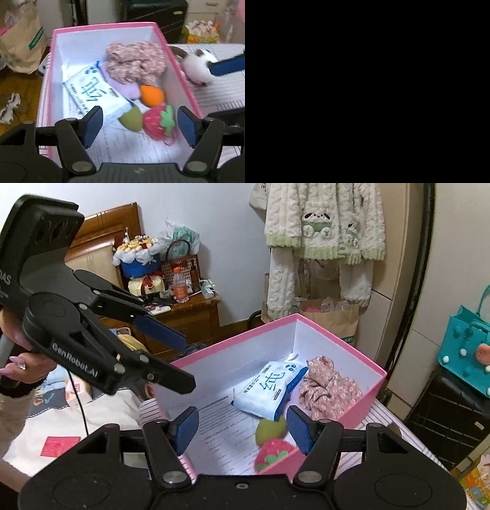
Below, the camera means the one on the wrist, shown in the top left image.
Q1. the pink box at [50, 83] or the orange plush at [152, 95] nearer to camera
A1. the pink box

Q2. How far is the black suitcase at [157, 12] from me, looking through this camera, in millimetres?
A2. 980 mm

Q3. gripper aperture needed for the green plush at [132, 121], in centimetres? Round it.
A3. 4 cm

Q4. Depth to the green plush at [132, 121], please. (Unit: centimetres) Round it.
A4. 32 cm

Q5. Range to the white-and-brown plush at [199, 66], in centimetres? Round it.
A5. 40 cm

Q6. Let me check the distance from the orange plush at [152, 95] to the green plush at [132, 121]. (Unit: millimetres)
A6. 63 mm

